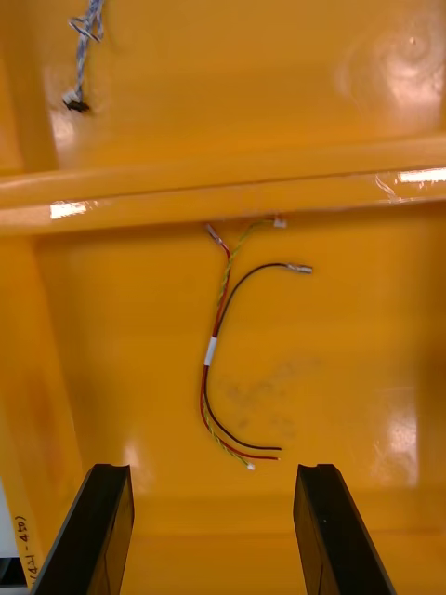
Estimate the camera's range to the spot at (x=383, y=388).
275 millimetres.
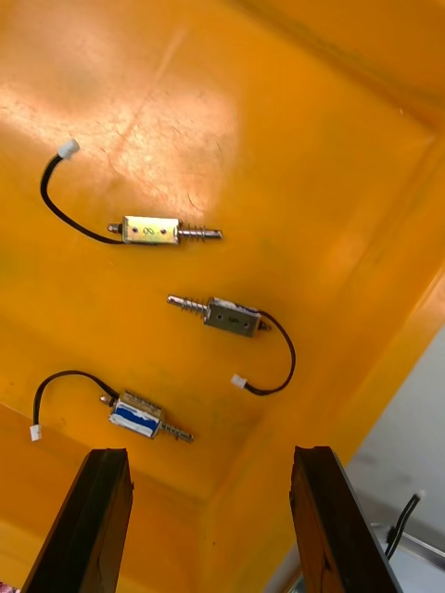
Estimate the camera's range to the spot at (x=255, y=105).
199 millimetres.
